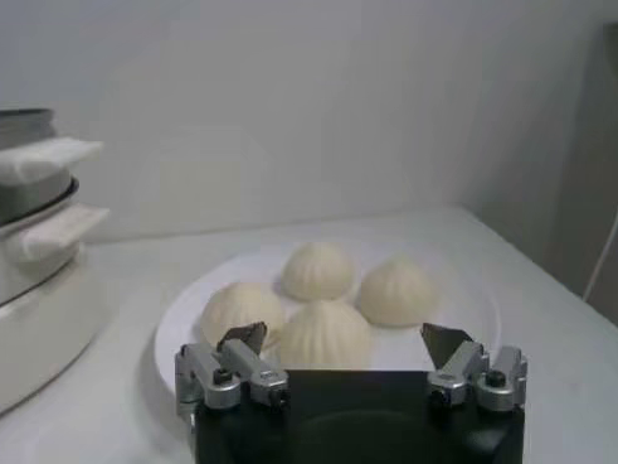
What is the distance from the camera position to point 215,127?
0.625m

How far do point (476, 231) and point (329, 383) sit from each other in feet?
1.673

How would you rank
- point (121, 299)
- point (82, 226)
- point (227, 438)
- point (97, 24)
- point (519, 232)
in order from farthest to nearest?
point (519, 232)
point (97, 24)
point (121, 299)
point (82, 226)
point (227, 438)

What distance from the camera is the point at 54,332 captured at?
1.171 ft

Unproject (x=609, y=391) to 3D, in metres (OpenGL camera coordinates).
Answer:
(0.230, -0.122, -0.303)

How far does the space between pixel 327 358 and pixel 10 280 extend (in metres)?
0.249

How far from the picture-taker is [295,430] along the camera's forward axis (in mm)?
131

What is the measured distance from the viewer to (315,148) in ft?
2.106

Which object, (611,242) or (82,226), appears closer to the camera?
(82,226)

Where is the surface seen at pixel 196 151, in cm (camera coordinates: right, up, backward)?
(-17.1, 12.2, -63.7)

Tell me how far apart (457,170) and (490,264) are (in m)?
0.211

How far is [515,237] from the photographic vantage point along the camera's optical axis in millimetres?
717

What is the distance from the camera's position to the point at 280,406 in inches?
5.65

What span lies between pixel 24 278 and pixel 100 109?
0.363 m

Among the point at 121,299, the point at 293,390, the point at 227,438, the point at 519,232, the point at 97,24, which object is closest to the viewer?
the point at 227,438

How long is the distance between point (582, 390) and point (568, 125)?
0.492 metres

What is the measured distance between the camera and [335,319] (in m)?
0.337

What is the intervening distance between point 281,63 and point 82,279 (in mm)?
390

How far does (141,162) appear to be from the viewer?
0.639 meters

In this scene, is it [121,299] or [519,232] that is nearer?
[121,299]

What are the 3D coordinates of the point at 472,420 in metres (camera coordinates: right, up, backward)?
(0.055, -0.063, -0.135)

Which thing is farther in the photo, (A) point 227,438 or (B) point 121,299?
(B) point 121,299

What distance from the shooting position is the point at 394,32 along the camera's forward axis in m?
0.582
